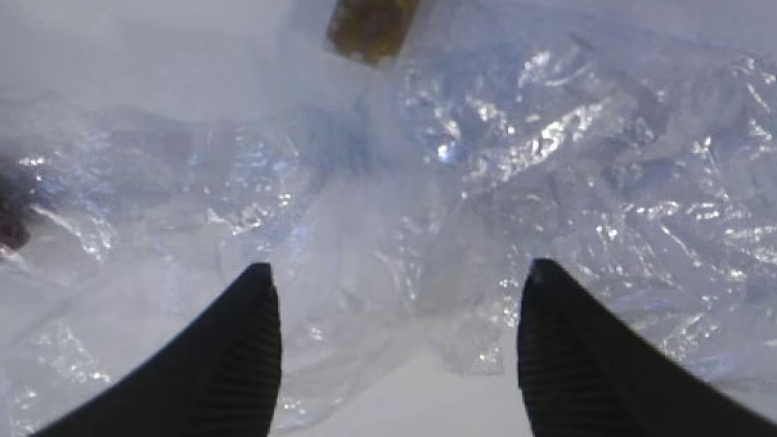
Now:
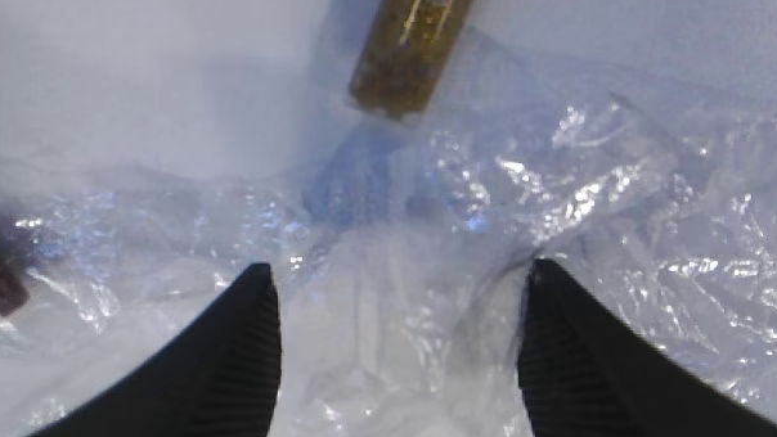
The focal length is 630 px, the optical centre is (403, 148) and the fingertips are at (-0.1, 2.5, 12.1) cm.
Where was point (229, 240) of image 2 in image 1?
[221, 179]
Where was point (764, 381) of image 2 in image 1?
[726, 317]
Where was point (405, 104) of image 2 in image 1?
[380, 49]
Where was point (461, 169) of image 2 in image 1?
[433, 106]
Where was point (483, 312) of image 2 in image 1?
[453, 239]
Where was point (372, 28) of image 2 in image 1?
out of view
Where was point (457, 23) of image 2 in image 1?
out of view
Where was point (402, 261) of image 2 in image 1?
[380, 192]
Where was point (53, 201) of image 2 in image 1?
[53, 141]
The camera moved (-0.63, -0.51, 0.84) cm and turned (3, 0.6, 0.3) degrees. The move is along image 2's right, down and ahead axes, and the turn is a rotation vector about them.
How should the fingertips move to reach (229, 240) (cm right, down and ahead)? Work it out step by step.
Same point in image 1: (221, 179)
Lens distortion: small
With the camera's turn undone = (221, 179) rotated by (-3, -0.6, -0.3) degrees = (213, 213)
Disparity in y = 213 - 240 = -27 px
Pixels from centre = 213 - 148 = 65 px
Depth = (focal length · move down - pixels from centre · move ahead) / disparity = (630 · (-0.51) - 65 · 0.84) / (-27) = (-321.3 - 54.6) / (-27) = -375.9 / (-27) = 13.9 cm
Right of the camera = (x - centre x) · depth / focal length = (229 - 403) · 13.9 / 630 = -3.8 cm
Down from the camera = (y - centre y) · depth / focal length = (240 - 148) · 13.9 / 630 = 2.0 cm
From the fingertips = (right, down, depth) - fingertips = (-3.8, 2.0, 13.9) - (-0.1, 2.5, 12.1) = (-3.7, -0.5, 1.8) cm
Between the fingers? no
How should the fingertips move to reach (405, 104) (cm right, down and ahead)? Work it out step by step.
Same point in image 1: (380, 49)
Lens distortion: small
With the camera's turn undone = (380, 49) rotated by (-3, -0.6, -0.3) degrees = (373, 83)
Disparity in x = 373 - 405 = -32 px
Pixels from centre = 373 - 403 = -30 px
Depth = (focal length · move right - pixels from centre · move ahead) / disparity = (630 · (-0.63) - (-30) · 0.84) / (-32) = (-396.9 - (-25.2)) / (-32) = -371.7 / (-32) = 11.6 cm
Right of the camera = (x - centre x) · depth / focal length = (405 - 403) · 11.6 / 630 = 0.0 cm
Down from the camera = (y - centre y) · depth / focal length = (104 - 148) · 11.6 / 630 = -0.8 cm
From the fingertips = (right, down, depth) - fingertips = (0.0, -0.8, 11.6) - (-0.1, 2.5, 12.1) = (0.1, -3.3, -0.5) cm
Between the fingers? no
